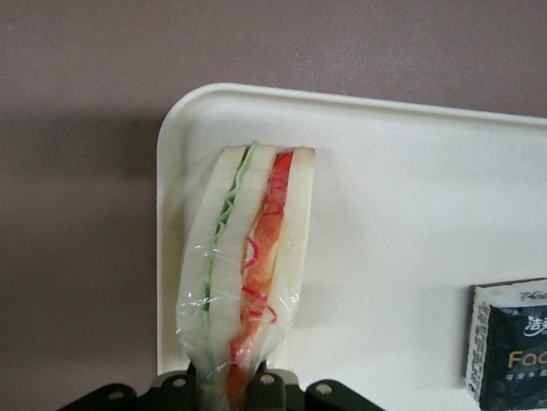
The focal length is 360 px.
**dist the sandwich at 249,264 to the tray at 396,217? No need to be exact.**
roughly 9 cm

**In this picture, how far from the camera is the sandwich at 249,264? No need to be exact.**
roughly 13 cm

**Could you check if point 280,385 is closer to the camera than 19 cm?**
yes

